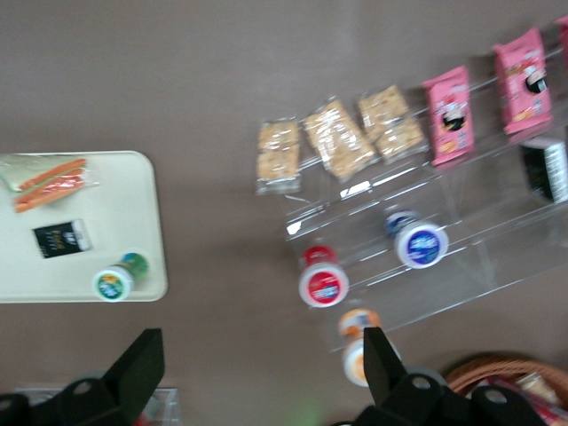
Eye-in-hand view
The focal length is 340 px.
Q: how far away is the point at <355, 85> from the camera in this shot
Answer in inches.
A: That's 20.6 inches.
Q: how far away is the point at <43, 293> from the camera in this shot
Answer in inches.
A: That's 24.4 inches.
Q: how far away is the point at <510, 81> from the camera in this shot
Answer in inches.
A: That's 17.9 inches.
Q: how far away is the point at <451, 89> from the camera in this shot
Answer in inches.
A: That's 18.0 inches.
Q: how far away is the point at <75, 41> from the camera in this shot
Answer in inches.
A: That's 20.4 inches.
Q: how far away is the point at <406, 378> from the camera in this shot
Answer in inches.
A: That's 3.9 inches.
